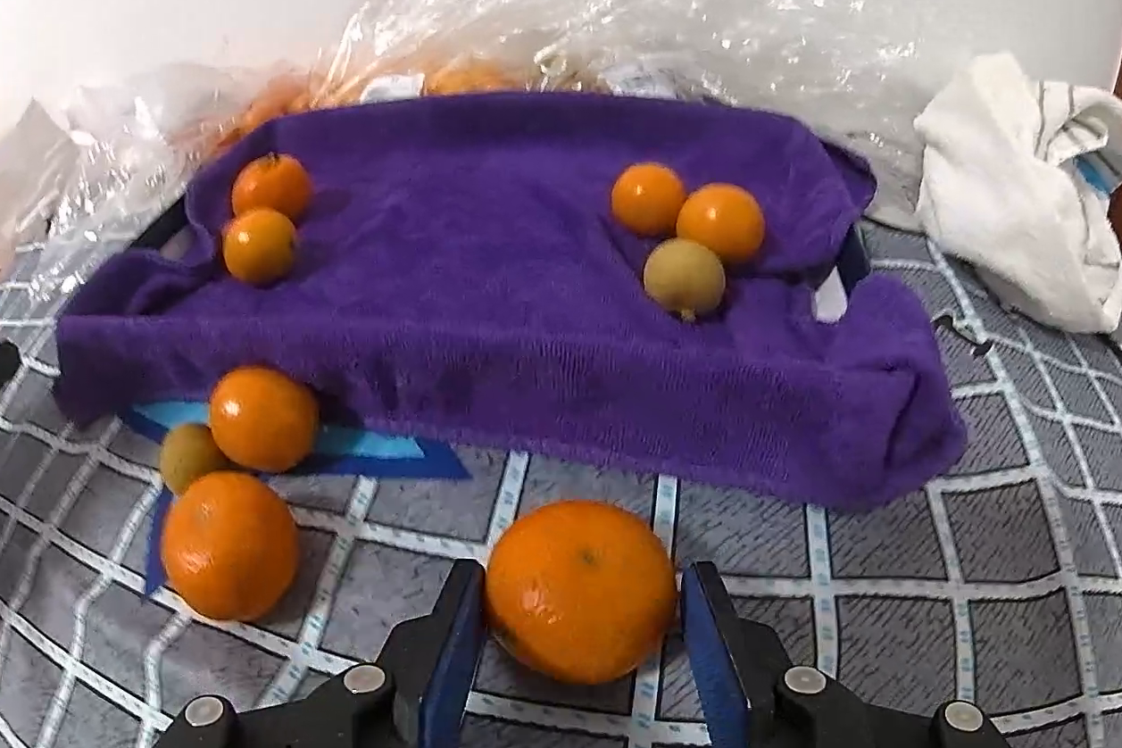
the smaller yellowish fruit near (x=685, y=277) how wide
0.03 meters
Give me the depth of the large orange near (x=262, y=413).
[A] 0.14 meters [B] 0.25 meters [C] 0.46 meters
A
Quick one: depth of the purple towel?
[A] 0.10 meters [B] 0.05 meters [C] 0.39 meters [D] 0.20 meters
D
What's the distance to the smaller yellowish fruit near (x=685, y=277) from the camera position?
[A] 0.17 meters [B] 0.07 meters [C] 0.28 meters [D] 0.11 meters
A
